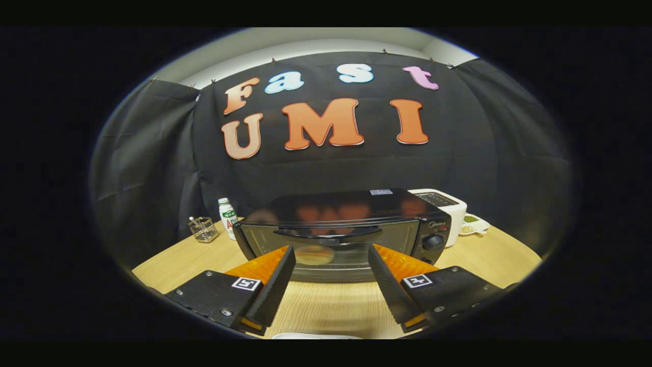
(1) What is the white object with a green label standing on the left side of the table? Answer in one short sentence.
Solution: It is a bottle.
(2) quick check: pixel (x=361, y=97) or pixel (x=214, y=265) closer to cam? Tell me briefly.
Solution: Comparing pixel (x=361, y=97) and pixel (x=214, y=265), the smaller distance from the camera belongs to pixel (x=214, y=265).
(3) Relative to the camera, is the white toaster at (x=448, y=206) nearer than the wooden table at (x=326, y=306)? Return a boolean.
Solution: false
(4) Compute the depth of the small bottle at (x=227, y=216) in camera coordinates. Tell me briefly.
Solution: From where the picture was taken, the small bottle at (x=227, y=216) is about 54.5 cm away.
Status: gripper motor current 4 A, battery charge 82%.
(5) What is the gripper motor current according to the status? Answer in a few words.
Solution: 4 A
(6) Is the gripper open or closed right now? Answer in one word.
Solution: Open
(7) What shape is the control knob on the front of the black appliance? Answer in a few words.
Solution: Round.
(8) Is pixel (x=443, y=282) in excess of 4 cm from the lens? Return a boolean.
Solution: true
